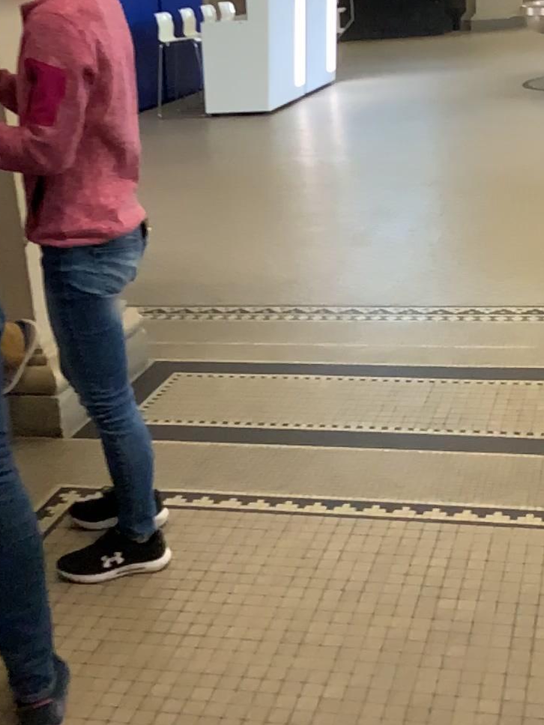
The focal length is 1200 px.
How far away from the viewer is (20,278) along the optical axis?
13.0 feet

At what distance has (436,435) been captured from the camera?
361cm

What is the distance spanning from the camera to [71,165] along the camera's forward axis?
8.32 ft

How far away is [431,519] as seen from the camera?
311 centimetres

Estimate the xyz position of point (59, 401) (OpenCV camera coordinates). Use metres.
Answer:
(-0.64, 0.12, 3.67)

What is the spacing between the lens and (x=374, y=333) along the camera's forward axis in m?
4.50

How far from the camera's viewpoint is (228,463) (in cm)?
354

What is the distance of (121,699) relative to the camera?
2.47 metres

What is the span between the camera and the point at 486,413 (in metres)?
3.71

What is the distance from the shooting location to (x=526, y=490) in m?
3.18

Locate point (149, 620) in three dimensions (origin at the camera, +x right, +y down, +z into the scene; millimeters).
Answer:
(-273, 576, 2746)
